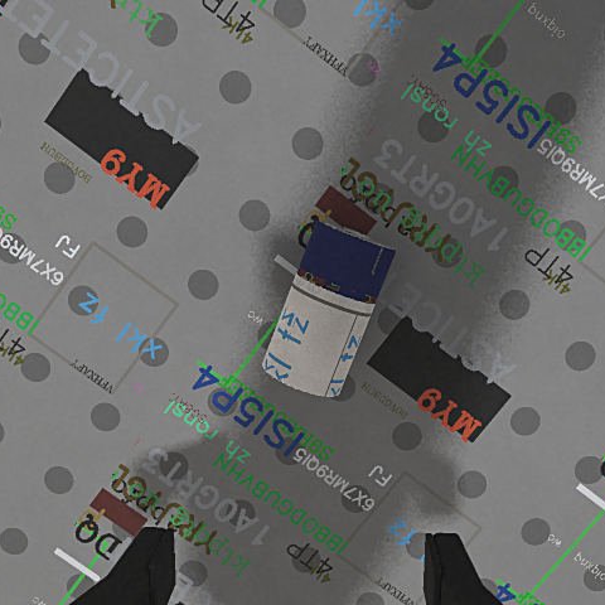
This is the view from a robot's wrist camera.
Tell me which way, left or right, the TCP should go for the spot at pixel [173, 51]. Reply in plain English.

Relative to the gripper, the spot at pixel [173, 51] is on the left.

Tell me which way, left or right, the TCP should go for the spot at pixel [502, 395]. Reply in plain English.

Relative to the gripper, the spot at pixel [502, 395] is on the right.

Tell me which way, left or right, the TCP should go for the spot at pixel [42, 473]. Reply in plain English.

Relative to the gripper, the spot at pixel [42, 473] is on the left.

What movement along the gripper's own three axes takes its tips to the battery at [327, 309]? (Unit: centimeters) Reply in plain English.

The move that takes the tool tip to the battery at [327, 309], in its own frame, is 0.6 cm right, 5.1 cm up and 7.8 cm forward.

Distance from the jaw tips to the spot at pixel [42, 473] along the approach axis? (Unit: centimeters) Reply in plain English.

For the fingertips to be even with the spot at pixel [42, 473], the arm must advance 10.6 cm.

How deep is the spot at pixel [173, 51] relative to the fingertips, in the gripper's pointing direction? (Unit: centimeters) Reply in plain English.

The spot at pixel [173, 51] lies ahead of the gripper tips, along the gripper axis, by 11.4 cm.

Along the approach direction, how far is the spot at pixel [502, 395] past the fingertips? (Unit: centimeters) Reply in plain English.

Ignoring sideways offset, the spot at pixel [502, 395] is ahead of the fingertips along the gripper's pointing direction by 11.0 cm.

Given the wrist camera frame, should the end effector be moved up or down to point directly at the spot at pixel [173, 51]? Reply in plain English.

In image space, the end effector points at the spot at pixel [173, 51] after moving up.

